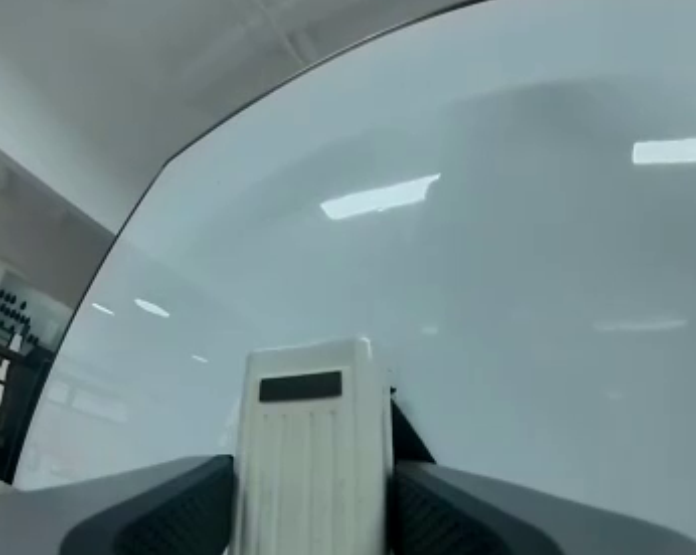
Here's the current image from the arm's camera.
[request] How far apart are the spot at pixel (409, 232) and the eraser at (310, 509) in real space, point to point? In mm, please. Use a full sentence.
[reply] The eraser at (310, 509) lies at a distance from the spot at pixel (409, 232) of about 152 millimetres.
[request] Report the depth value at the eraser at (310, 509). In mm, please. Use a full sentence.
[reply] The distance between the lens and the eraser at (310, 509) is 75 millimetres.
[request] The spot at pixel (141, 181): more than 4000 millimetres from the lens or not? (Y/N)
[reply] N
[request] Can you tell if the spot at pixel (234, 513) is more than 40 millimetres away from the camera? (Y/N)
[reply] Y
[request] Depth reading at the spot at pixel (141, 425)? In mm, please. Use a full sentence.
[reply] In this image, the depth of the spot at pixel (141, 425) is roughly 214 millimetres.
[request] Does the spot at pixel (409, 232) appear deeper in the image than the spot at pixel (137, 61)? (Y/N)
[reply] N
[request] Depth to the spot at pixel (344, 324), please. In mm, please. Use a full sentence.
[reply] The spot at pixel (344, 324) appears at a camera distance of 170 millimetres.
